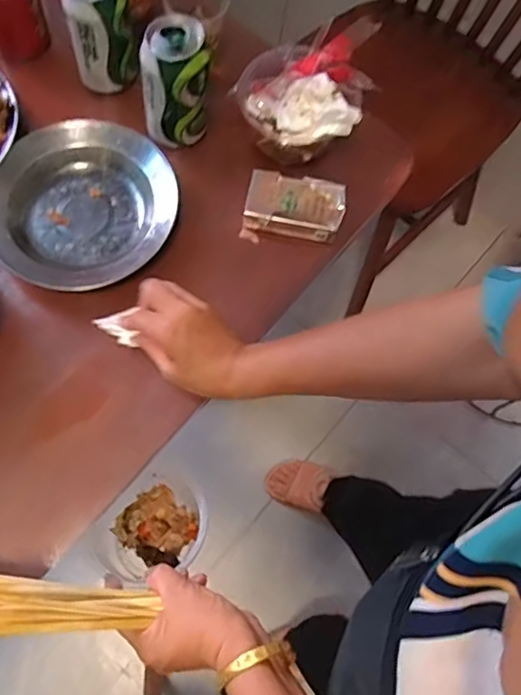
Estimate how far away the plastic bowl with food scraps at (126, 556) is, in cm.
53.4
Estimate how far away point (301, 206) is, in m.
0.55
